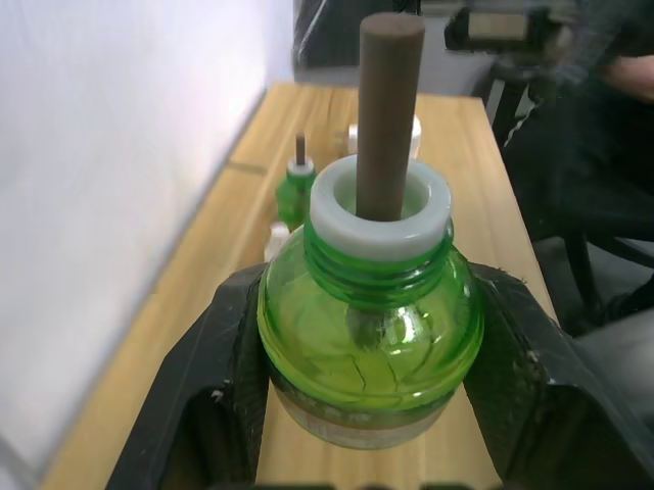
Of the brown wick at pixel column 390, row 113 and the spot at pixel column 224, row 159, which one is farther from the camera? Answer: The spot at pixel column 224, row 159
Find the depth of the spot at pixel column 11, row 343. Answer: 18.5 cm
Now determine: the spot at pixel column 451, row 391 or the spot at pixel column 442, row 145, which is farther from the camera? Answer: The spot at pixel column 442, row 145
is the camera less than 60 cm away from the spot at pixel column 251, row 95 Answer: Yes
